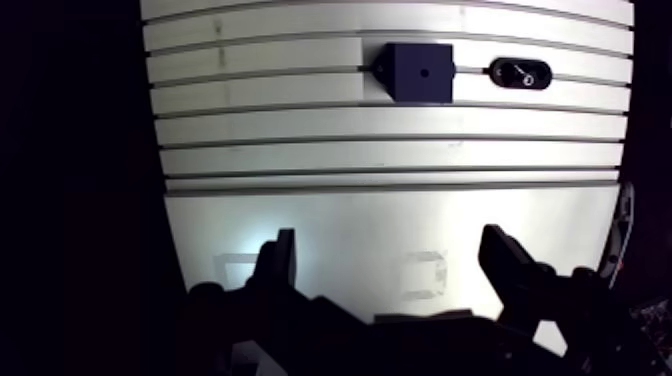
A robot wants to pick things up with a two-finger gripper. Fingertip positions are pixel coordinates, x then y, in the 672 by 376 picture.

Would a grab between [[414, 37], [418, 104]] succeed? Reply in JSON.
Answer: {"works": true}

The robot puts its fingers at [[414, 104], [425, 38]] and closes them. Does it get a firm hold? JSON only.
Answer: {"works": true}

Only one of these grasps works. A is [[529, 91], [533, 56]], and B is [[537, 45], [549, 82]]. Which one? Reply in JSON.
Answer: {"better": "A", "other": "slips"}

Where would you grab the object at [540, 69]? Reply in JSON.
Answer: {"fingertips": [[525, 92], [527, 57]]}

